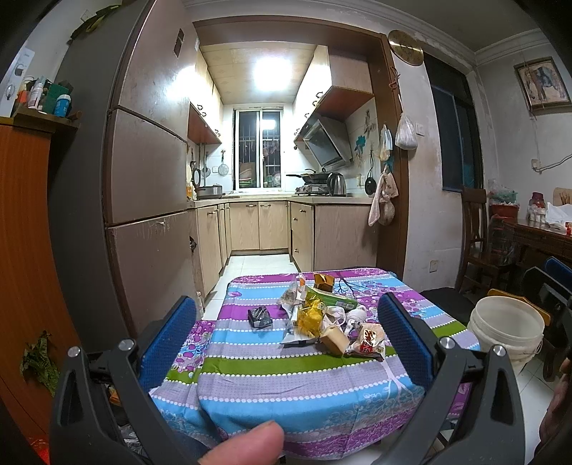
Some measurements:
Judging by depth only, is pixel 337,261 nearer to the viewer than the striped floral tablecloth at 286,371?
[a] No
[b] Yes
a
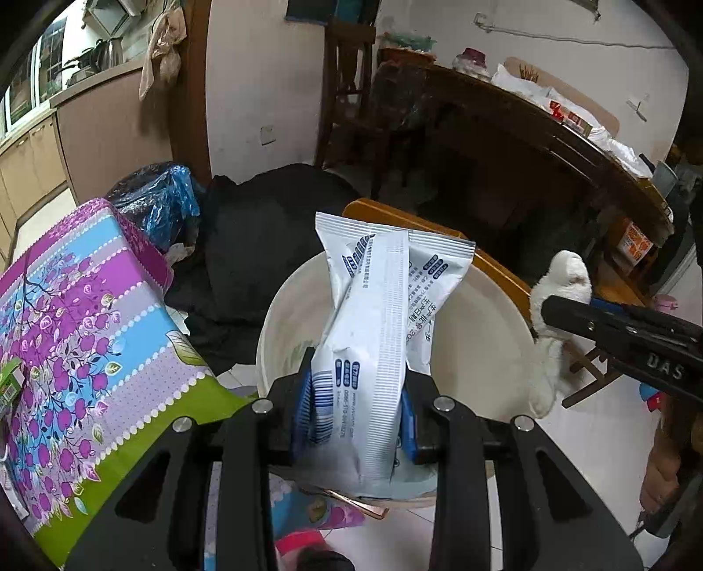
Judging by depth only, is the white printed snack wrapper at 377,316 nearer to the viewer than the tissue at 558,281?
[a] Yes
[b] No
a
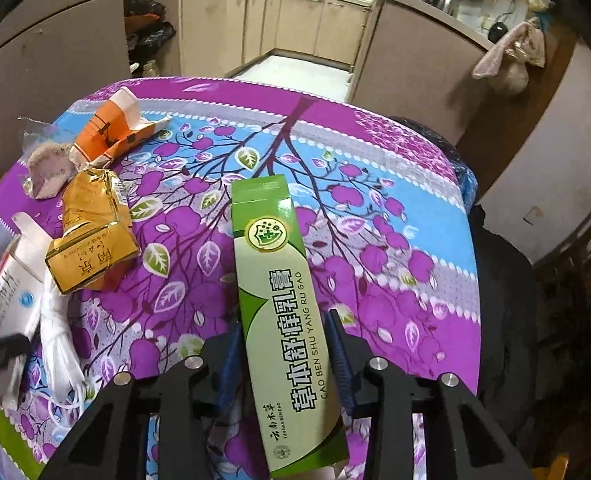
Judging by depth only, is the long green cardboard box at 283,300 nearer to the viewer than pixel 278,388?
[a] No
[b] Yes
a
